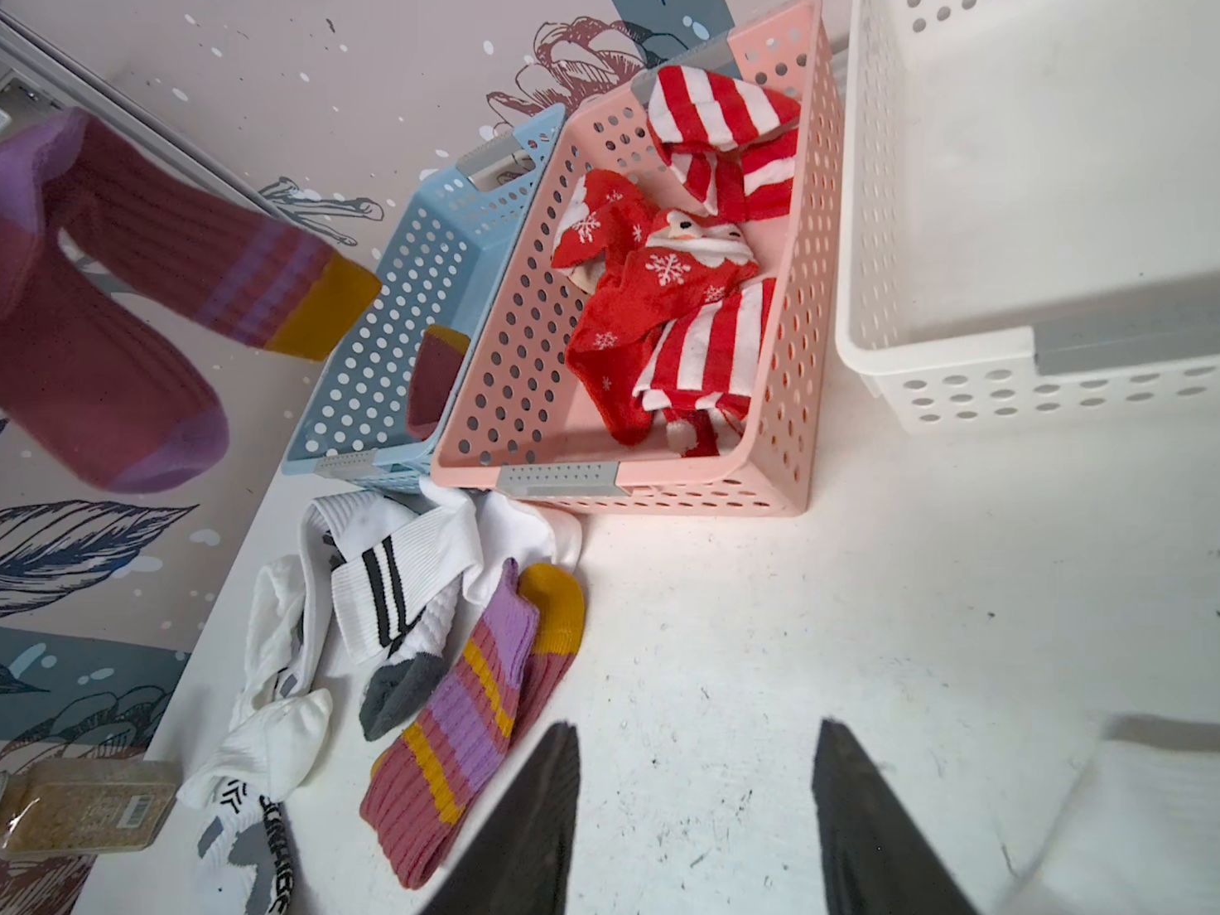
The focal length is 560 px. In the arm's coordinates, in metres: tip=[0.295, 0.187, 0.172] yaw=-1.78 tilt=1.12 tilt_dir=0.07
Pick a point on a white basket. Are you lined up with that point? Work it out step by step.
White basket: pixel (1159, 132)
Going straight down, the gripper lands at: (901, 793)
Offset right in the image: about 0.172 m
Offset up in the image: about 0.252 m
Image right, in the arm's axes = (cos(yaw), sin(yaw)) = (cos(-1.78), sin(-1.78)) = (-0.208, -0.978)
Image up, in the arm's axes = (-sin(yaw), cos(yaw)) = (0.978, -0.208)
Move = offset right * image right + offset up * image up = 0.172 * (-0.208, -0.978) + 0.252 * (0.978, -0.208) = (0.211, -0.221) m
Goal = tip + move = (0.295, 0.187) + (0.211, -0.221) = (0.506, -0.034) m
Length of the move = sqrt(0.211^2 + (-0.221)^2) = 0.306 m
Lined up (within 0.02 m)? 0.306 >= 0.02, so no
